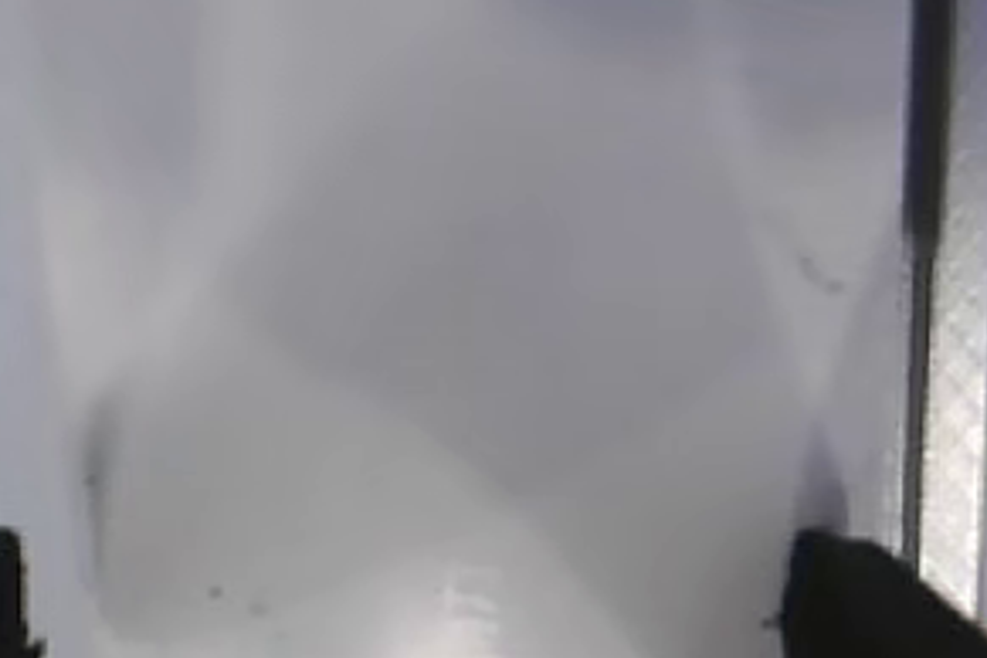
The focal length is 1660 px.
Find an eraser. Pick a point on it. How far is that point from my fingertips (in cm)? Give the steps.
Where the fingertips would meet: at (398, 652), depth: about 12.1 cm
Eraser: at (476, 405), depth: about 12.4 cm
Forward = object depth - fingertip depth = 12.4 - 12.1 = 0.3 cm
Right of the fingertips: about 0.6 cm
Down from the fingertips: about -1.8 cm
Straight-line distance = sqrt(forward^2 + right^2 + down^2) = sqrt(0.3^2 + 0.6^2 + (-1.8)^2) = 1.9 cm
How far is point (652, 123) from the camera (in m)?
0.12
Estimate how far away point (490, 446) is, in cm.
12.5
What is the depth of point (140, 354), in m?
0.13
